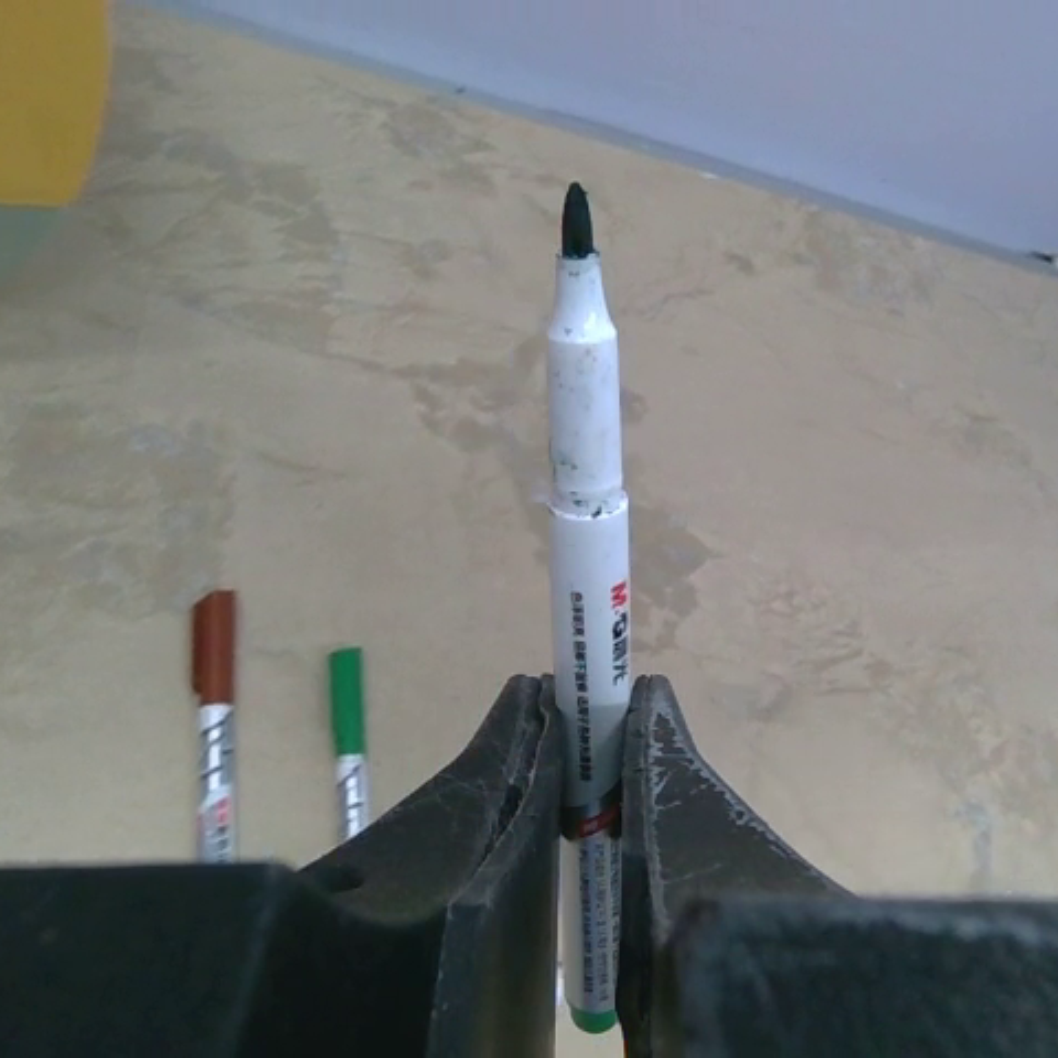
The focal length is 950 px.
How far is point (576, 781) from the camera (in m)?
0.12
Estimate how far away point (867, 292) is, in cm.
65.6
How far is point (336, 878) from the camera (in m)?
0.07
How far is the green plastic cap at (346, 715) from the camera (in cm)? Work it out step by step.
Physical size ≈ 3.9 cm
Edge pixels: (344, 648), (348, 754)
Size in the image = √((348 - 344)² + (754 - 648)²) = 106 px
Distance from the camera = focal length · physical size / size in the image = 950 · 3.9 / 106 = 35.0 cm
